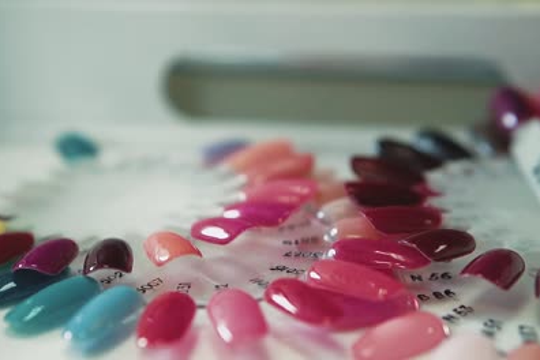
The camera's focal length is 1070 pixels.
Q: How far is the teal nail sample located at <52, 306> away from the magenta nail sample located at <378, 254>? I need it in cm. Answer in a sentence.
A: They're about 7.1 centimetres apart.
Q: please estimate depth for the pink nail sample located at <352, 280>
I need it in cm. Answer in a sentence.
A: Its depth is about 22.3 centimetres.
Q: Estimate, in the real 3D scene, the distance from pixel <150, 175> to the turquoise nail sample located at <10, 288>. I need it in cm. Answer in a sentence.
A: My estimate is 7.6 centimetres.
